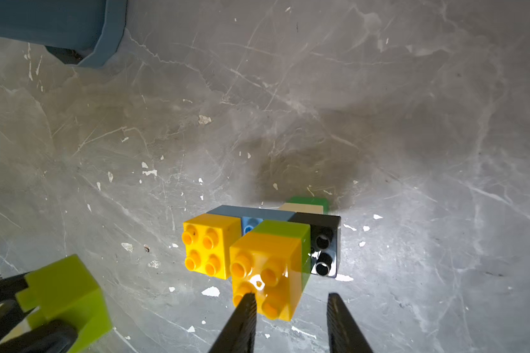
left or right to line up w/ the yellow brick @ (266, 256)?
A: left
B: right
A
What depth would a depth sensor at the camera report for the yellow brick @ (266, 256)?
A: 2.6 cm
B: 19.8 cm
C: 5.0 cm
D: 10.0 cm
D
Which vertical way does the arm shift, in its camera's picture, to aim straight at the yellow brick @ (266, 256)?
A: up
B: down
A
